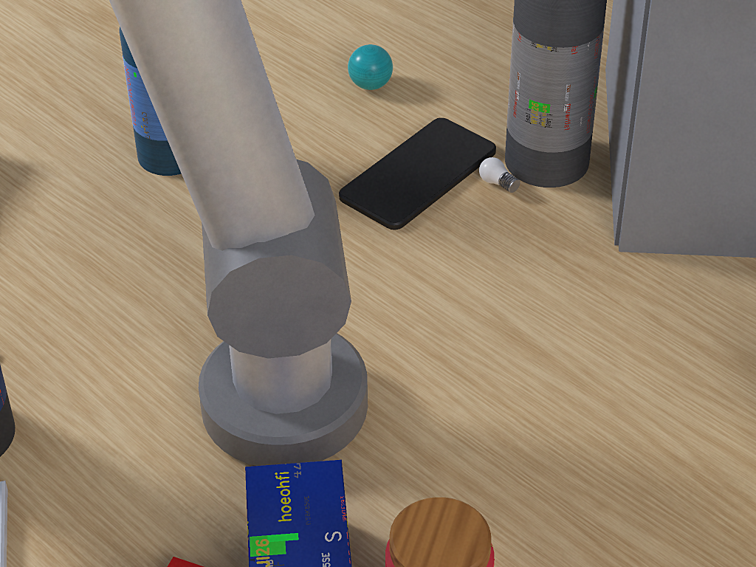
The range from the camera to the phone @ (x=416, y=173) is 1.4 m.
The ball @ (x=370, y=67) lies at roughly 1.5 m from the camera.
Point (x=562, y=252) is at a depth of 1.3 m.
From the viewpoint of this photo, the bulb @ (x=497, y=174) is 1.4 m away.
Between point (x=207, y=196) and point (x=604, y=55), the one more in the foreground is point (x=207, y=196).
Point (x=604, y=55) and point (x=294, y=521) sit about 0.7 m from each other.
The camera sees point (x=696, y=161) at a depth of 1.3 m.
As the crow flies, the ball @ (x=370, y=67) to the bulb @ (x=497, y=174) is 0.2 m.
